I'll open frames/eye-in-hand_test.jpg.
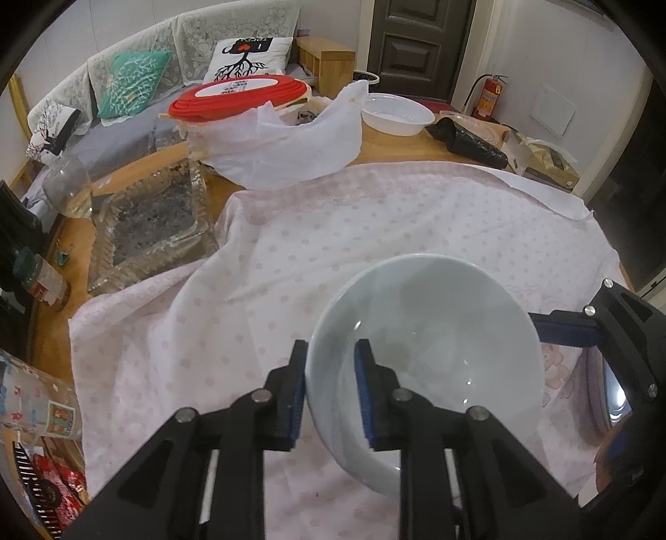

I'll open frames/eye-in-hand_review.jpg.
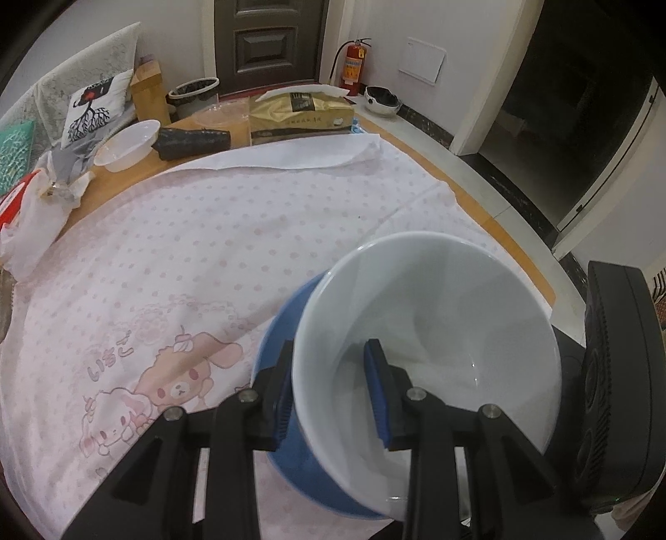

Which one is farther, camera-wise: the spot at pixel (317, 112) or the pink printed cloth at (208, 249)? The spot at pixel (317, 112).
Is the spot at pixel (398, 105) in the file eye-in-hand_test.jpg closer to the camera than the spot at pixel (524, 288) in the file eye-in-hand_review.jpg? No.
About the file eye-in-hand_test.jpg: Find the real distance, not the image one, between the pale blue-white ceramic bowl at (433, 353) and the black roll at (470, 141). 358 millimeters.
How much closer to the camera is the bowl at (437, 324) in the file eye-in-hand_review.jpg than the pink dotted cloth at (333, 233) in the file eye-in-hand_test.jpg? 101 millimeters.
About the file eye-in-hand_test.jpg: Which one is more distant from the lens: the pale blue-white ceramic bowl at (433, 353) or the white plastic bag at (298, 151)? The white plastic bag.
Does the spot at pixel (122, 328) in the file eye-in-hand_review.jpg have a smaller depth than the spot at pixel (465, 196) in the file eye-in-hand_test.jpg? Yes.
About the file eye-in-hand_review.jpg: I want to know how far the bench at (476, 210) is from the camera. 333 millimeters.
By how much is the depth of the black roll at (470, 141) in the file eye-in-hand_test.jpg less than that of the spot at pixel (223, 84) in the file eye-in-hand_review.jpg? 983 millimeters.
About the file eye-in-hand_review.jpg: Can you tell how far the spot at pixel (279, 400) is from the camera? 78 millimeters.
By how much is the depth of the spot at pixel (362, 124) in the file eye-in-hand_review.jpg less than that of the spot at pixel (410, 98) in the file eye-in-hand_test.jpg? 1167 millimeters.
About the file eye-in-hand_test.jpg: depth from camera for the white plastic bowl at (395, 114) 398 millimeters.
